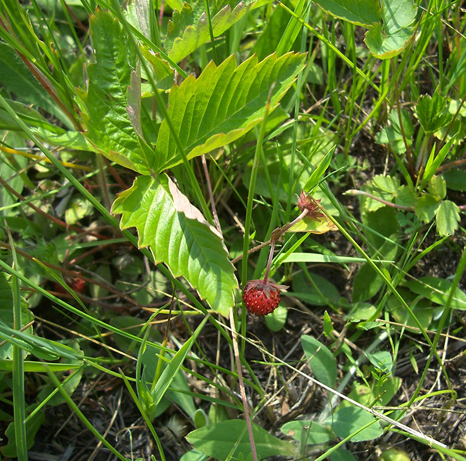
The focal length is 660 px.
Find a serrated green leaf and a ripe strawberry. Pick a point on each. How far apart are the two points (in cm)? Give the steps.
Serrated green leaf: at (113, 97), depth ≈ 20.1 cm
Ripe strawberry: at (261, 296), depth ≈ 19.8 cm
Gap in the image plane ≈ 7.5 cm
Depth gap = 20.1 - 19.8 = 0.3 cm
Total distance = sqrt(gap in the image plane^2 + depth gap^2) = sqrt(7.5^2 + 0.3^2) = 7.5 cm
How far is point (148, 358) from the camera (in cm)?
22.6
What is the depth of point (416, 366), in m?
0.227
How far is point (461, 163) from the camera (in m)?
0.239
